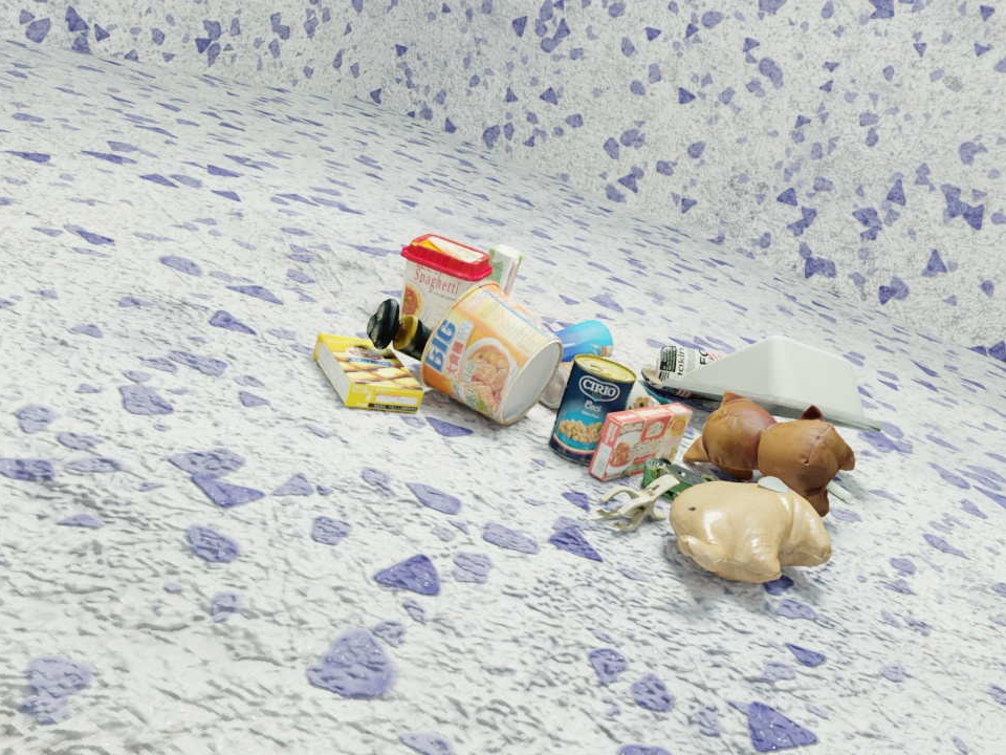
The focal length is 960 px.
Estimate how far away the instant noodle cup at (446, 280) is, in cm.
134.8
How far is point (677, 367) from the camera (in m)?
1.439
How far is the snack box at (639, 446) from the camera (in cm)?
112.5
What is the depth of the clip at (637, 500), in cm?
100.2
